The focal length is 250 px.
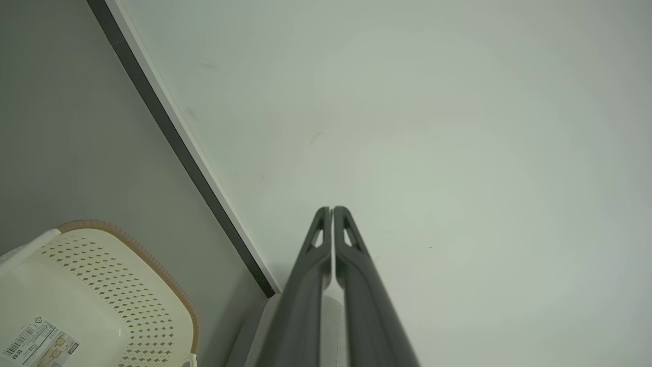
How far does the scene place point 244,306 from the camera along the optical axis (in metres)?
0.79

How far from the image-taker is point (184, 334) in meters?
0.42

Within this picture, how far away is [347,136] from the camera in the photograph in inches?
22.68

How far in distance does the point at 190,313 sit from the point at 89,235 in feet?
0.66

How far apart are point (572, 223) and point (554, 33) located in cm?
47.0

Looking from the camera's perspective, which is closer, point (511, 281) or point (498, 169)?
point (498, 169)

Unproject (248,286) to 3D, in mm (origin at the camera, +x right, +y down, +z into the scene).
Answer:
(-259, 311, 832)

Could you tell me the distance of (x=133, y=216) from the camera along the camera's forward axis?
1.661 feet

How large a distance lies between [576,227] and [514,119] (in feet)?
1.22

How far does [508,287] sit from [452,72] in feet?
2.26

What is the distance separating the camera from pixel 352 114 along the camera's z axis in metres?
0.55

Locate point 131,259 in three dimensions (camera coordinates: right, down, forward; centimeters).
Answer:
(-28.9, 9.8, 36.3)

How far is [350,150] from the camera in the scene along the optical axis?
1.945 feet

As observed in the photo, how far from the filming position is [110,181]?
1.553ft

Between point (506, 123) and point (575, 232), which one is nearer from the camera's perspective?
point (506, 123)

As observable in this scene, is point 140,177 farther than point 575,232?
No

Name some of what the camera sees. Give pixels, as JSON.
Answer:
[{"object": "label", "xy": [35, 341]}]

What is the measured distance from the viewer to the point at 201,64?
528 millimetres
